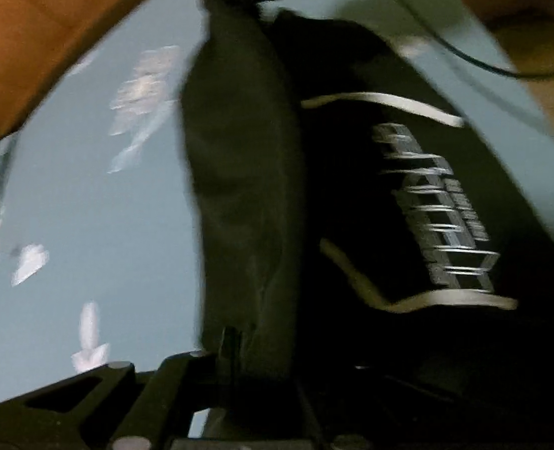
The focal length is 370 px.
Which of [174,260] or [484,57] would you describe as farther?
[174,260]

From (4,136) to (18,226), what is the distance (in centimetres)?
48.5

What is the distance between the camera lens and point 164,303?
1.121ft

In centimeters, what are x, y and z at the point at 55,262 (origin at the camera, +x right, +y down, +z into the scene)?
(-33.5, 5.3, 49.5)

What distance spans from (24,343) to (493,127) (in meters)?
0.69

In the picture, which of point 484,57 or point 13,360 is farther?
point 13,360

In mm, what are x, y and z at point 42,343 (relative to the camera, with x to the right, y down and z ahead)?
(-349, 173, 457)

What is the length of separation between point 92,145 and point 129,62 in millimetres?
164

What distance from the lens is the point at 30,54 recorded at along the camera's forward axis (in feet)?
2.33

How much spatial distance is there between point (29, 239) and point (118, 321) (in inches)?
14.40

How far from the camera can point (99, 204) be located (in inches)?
18.35

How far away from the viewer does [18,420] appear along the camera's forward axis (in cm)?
5.4

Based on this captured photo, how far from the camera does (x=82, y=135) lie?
1.906ft

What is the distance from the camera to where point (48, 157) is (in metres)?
0.65

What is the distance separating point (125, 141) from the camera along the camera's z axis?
1.581 ft

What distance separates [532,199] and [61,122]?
0.80 metres

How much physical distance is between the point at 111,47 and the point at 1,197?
52.1 cm

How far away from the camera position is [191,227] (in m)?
0.35

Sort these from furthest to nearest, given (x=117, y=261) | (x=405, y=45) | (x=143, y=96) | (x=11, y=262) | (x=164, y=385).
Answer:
(x=11, y=262), (x=143, y=96), (x=117, y=261), (x=405, y=45), (x=164, y=385)

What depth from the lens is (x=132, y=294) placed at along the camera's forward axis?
0.37 metres

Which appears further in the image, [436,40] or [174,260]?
[174,260]

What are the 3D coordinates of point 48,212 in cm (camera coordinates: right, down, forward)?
(-39.9, -2.9, 56.8)

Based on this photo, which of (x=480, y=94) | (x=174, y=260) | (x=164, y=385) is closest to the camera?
(x=164, y=385)
